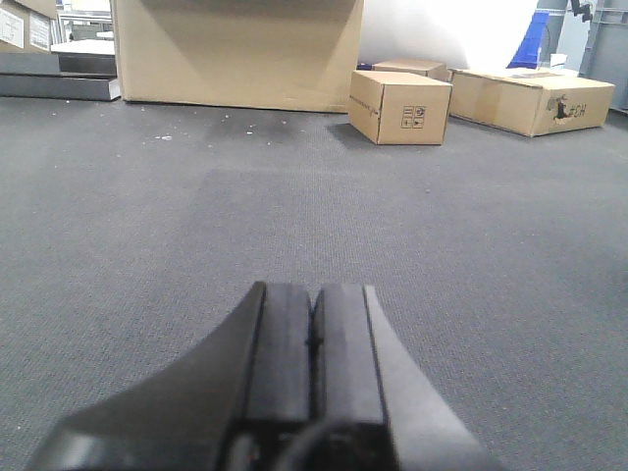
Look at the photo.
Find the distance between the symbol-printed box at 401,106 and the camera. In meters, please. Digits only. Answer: 0.741
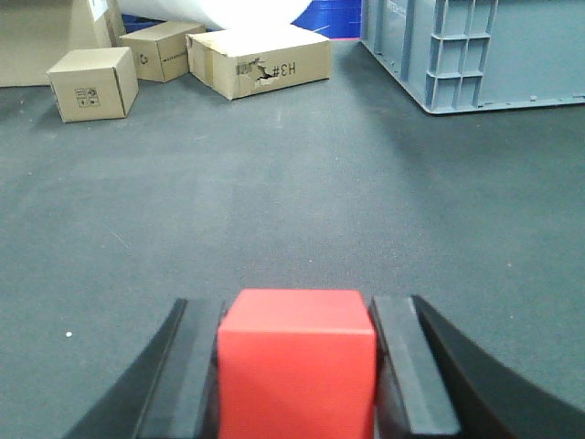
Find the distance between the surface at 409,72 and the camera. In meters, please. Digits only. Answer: 0.892
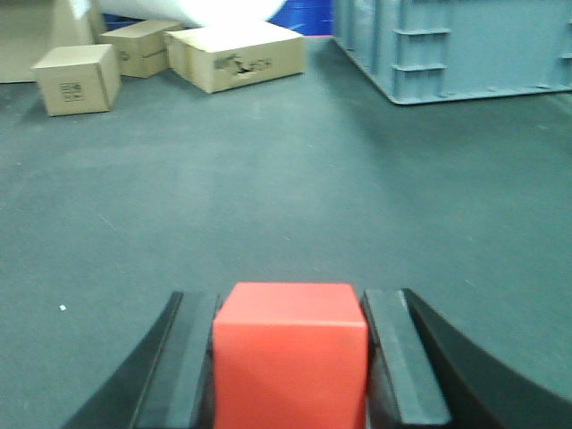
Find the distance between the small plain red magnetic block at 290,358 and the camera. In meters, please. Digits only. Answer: 0.095
